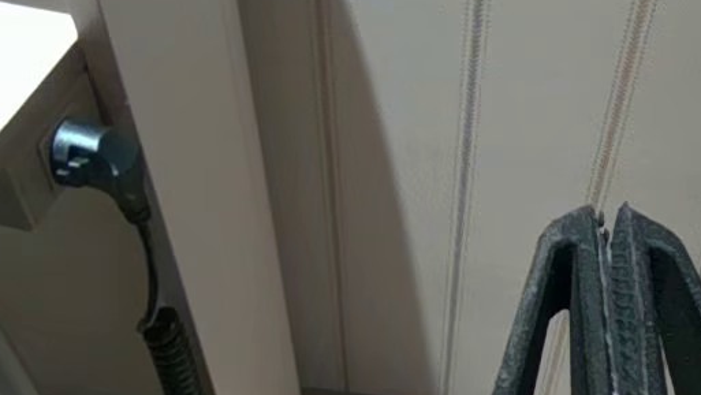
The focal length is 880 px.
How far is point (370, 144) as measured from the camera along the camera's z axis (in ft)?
2.44

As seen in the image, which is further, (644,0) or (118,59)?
(644,0)

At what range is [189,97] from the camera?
0.56m

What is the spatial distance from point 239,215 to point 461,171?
18.4 centimetres

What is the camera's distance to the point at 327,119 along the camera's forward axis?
73.3 centimetres

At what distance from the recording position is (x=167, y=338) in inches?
23.25

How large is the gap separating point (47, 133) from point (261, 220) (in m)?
0.31

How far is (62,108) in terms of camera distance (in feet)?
1.49

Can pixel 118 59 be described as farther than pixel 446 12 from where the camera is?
No

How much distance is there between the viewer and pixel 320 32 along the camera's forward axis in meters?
0.67

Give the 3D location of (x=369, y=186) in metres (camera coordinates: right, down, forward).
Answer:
(0.019, -0.009, 0.784)

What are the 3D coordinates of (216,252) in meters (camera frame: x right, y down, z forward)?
(-0.089, 0.039, 0.639)

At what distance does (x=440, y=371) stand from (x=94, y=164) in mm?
606

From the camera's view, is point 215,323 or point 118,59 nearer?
point 118,59

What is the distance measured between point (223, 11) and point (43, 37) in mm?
160

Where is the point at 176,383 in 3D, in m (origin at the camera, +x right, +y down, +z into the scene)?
(-0.113, 0.126, 0.618)

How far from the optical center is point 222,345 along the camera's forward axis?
67.9cm

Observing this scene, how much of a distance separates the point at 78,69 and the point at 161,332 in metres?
0.20

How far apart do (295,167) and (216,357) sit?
0.640 ft

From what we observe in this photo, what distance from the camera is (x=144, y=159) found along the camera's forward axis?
1.634 feet

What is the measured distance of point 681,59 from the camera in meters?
0.59
